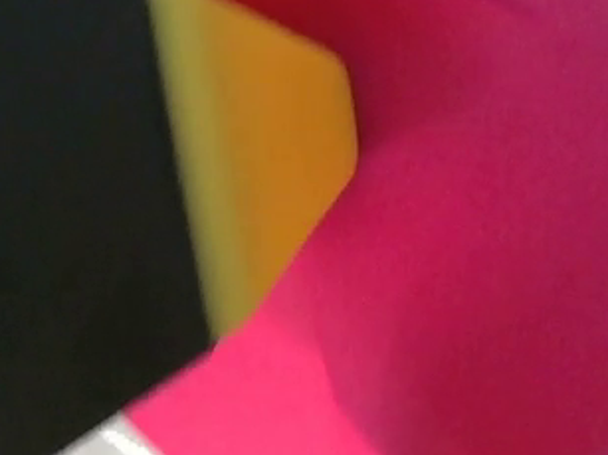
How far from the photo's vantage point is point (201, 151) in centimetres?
7.4

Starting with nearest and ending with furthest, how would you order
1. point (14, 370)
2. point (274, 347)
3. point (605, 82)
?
point (14, 370) < point (605, 82) < point (274, 347)

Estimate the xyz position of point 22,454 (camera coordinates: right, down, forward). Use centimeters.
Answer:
(-2.6, 2.1, 7.0)

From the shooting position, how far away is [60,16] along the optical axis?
0.221 feet

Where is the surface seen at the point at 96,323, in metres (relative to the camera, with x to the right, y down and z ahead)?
(-0.020, 0.009, 0.072)

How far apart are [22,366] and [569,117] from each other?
67mm

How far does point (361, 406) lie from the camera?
0.118m

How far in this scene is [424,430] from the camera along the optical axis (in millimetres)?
113

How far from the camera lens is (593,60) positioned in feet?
0.301

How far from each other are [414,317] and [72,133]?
2.32 inches

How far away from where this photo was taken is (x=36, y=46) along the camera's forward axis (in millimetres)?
67

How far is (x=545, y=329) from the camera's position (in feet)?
0.331

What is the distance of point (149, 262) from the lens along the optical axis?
0.073 metres

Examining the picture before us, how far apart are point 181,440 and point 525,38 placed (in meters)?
0.090

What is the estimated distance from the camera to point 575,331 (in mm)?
99

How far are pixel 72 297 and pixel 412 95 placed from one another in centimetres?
5.4

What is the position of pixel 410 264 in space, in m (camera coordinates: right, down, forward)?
(0.014, 0.005, 0.109)

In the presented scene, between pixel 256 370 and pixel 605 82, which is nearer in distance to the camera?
pixel 605 82

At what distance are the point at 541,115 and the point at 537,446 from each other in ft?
0.142

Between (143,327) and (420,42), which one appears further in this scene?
(420,42)

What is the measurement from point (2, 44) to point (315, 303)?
0.065m

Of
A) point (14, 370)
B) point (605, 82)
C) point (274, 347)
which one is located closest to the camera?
point (14, 370)

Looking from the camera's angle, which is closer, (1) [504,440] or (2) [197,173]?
(2) [197,173]
